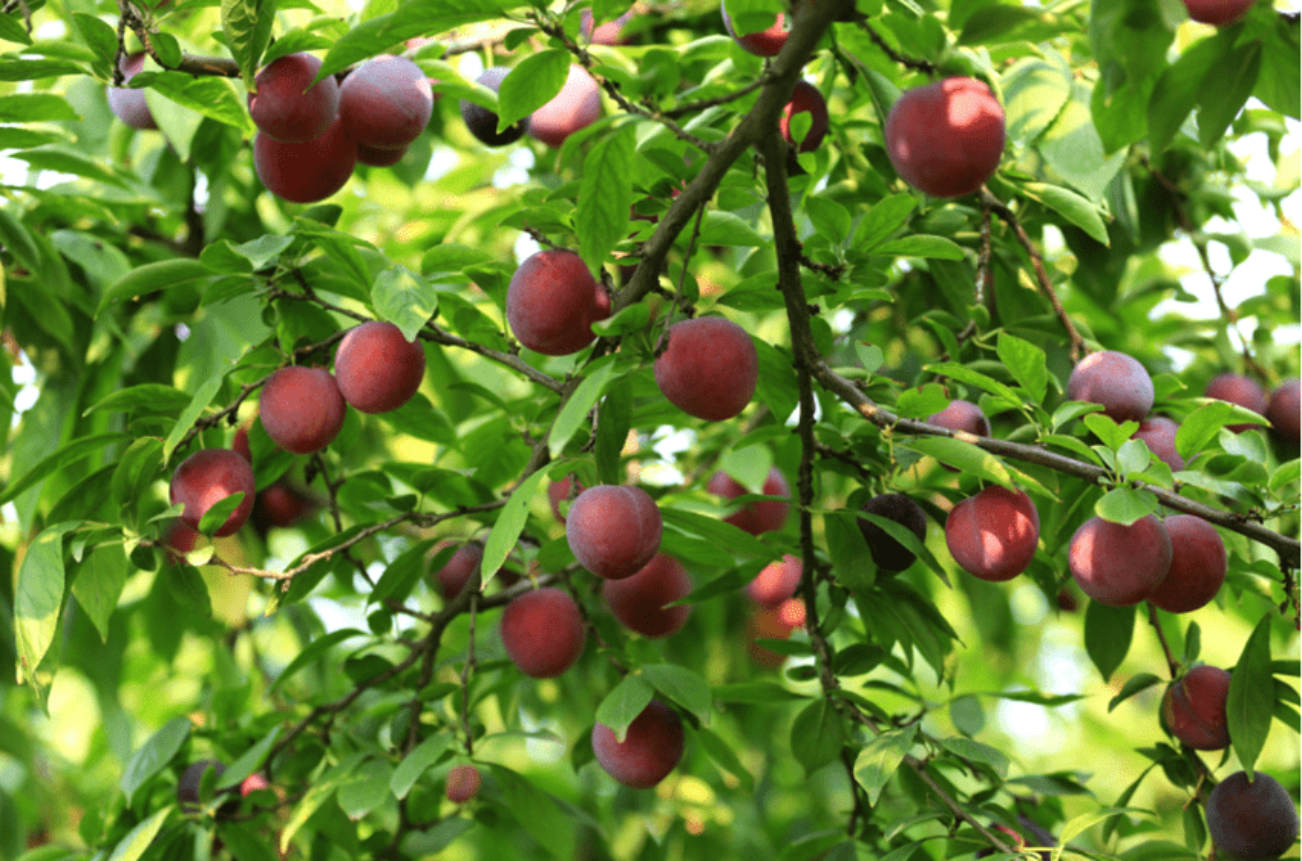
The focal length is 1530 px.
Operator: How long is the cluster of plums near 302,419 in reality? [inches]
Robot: 4.7
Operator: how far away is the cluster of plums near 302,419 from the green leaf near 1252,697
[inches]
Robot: 16.1
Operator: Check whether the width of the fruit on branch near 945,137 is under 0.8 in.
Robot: no
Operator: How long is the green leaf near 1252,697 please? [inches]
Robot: 2.6
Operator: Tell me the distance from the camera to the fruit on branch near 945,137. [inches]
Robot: 19.9
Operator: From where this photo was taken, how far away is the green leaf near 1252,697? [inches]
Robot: 24.7
